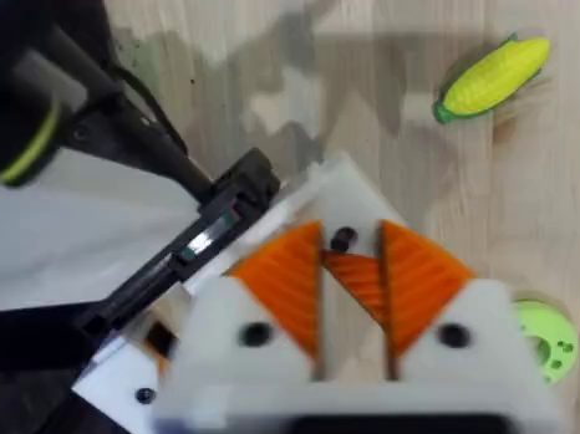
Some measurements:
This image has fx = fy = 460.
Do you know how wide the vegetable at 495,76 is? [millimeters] 35 mm
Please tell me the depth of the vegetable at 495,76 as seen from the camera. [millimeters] 323 mm
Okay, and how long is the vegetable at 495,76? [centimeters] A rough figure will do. 9 cm
